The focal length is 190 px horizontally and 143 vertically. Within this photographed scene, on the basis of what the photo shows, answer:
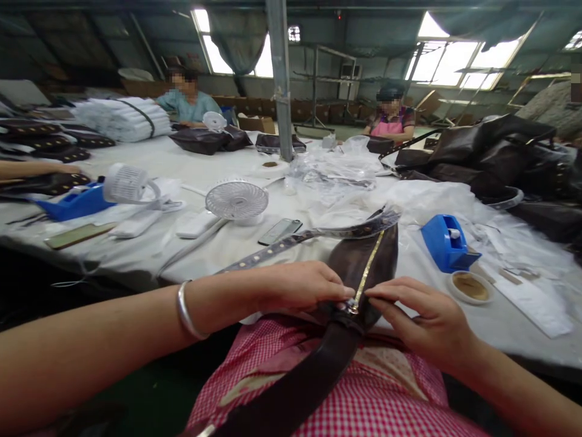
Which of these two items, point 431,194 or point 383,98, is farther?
point 383,98

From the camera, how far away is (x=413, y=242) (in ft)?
1.765

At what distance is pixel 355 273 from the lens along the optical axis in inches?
11.48

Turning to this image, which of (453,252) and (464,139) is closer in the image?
(453,252)

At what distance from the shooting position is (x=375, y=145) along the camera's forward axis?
4.285ft

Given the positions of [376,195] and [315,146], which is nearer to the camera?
[376,195]

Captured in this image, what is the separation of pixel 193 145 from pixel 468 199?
1.536 meters

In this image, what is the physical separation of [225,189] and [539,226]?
1133mm

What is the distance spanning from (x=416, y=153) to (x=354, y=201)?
26.55 inches

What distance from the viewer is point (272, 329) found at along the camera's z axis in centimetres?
44.9

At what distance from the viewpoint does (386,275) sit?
30.4 cm

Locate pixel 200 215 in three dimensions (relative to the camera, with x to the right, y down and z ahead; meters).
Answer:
(-0.302, -0.014, 0.715)

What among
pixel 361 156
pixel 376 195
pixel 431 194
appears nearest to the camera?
pixel 431 194

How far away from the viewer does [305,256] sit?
531 mm

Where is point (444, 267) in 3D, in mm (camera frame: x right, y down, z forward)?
(417, 180, 446)

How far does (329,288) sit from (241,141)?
1.466m

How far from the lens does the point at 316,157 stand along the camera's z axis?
0.953 m

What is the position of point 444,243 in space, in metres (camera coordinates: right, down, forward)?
(0.444, 0.095, 0.473)

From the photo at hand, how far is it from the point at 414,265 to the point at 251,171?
3.264 feet

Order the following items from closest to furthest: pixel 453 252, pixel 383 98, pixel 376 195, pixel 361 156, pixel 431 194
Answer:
pixel 453 252
pixel 431 194
pixel 376 195
pixel 361 156
pixel 383 98

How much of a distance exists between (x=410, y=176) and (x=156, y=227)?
108.1cm

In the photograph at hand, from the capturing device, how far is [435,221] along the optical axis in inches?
21.42

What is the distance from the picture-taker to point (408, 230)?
58.0 centimetres
